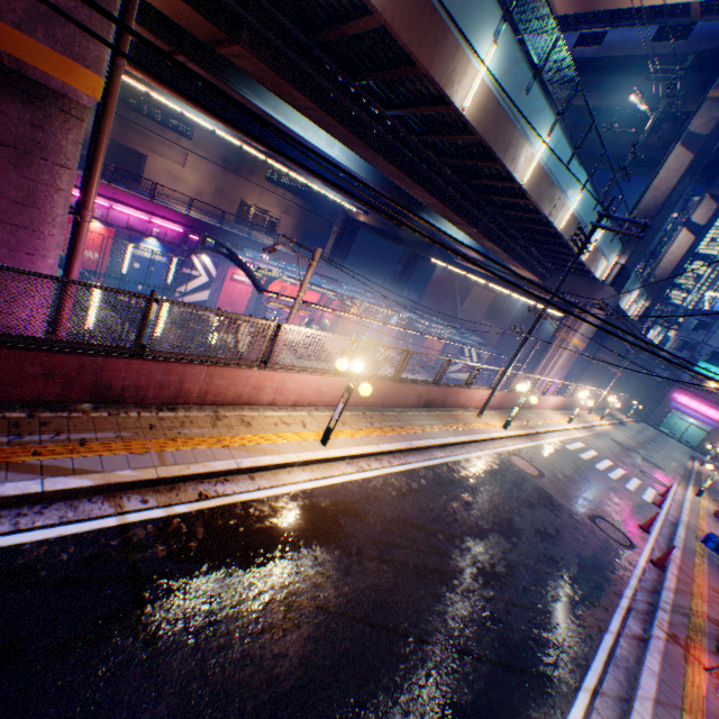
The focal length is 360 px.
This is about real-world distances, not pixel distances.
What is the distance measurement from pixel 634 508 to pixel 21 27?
21.7 m

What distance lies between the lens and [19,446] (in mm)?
5109

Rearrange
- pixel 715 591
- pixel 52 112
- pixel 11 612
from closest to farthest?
pixel 11 612, pixel 52 112, pixel 715 591

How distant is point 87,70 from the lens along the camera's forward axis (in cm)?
555

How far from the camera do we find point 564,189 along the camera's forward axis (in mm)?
16672

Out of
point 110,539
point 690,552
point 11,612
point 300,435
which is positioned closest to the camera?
point 11,612

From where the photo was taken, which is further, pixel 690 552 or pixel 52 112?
pixel 690 552

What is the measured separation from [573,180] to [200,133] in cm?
4182

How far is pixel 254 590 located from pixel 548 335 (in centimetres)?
5235

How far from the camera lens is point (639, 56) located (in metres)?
24.8

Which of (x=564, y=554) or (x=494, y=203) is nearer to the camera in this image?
(x=564, y=554)

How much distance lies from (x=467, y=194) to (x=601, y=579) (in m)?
16.1

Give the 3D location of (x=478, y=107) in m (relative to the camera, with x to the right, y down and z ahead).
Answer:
(3.74, -7.96, 11.34)

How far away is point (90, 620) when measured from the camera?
3.88 meters

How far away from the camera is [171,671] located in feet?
12.4

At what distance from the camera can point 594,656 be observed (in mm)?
6551

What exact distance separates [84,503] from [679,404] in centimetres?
6100

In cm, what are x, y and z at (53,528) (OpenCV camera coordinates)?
(-387, 214, 454)

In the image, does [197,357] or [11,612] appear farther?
[197,357]

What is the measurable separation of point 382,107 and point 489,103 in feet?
12.5

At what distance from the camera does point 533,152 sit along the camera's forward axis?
14.0 metres

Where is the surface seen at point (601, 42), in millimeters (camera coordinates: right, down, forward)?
(18877, -24746, 28031)

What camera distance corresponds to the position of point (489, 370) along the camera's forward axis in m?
43.1
